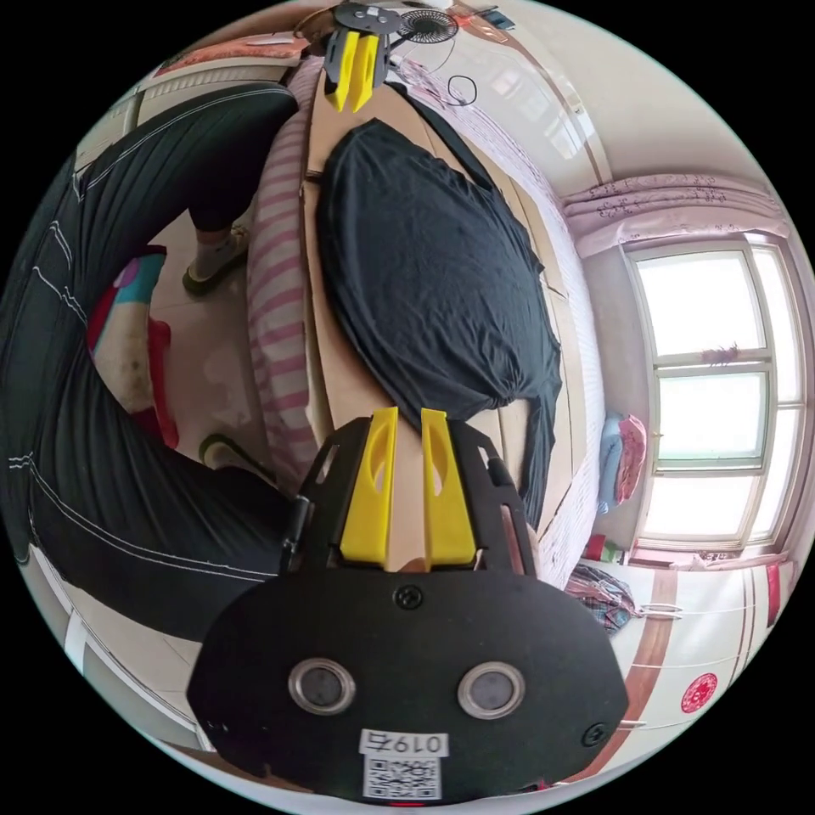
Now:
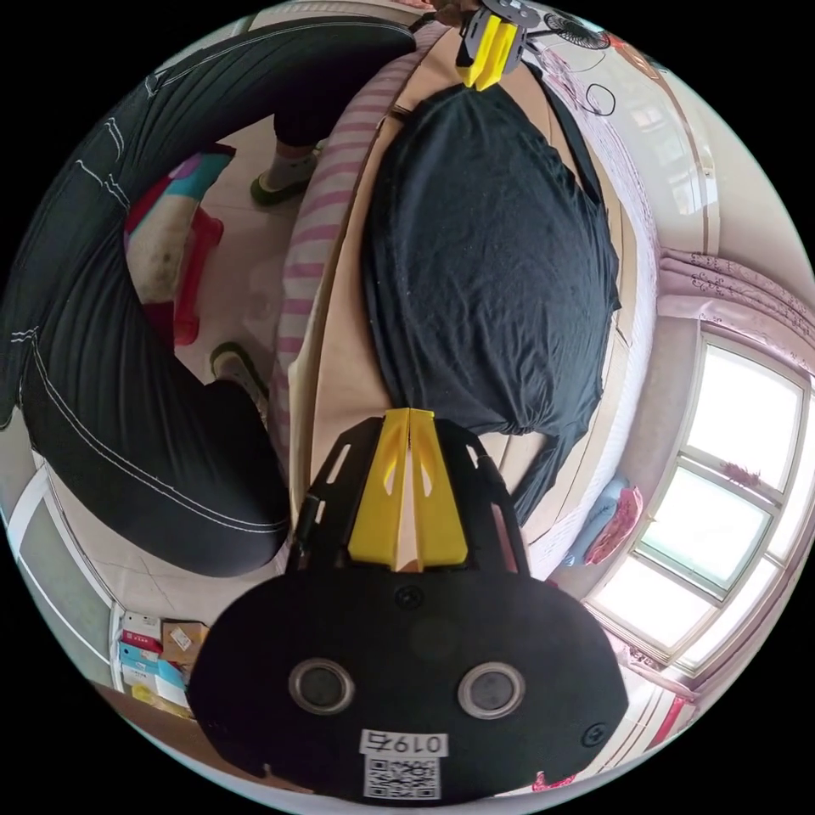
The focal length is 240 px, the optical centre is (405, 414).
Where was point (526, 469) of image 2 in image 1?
[525, 435]
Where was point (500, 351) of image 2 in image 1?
[461, 343]
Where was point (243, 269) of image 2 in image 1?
[201, 362]
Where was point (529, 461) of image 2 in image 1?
[523, 426]
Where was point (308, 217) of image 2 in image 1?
[264, 289]
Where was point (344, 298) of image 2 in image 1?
[328, 343]
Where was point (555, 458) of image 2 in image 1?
[545, 417]
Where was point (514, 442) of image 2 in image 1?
[504, 414]
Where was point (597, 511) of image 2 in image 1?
[606, 452]
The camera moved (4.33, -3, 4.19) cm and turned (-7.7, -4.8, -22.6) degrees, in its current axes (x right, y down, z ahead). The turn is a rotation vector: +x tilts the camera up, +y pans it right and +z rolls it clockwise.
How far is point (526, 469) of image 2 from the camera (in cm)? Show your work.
Same point in image 1: (525, 435)
Lens distortion: too large to triangulate
Depth ≈ 58.3 cm
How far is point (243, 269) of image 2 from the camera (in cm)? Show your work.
Same point in image 1: (201, 362)
Lens distortion: too large to triangulate
Depth ≈ 79.3 cm
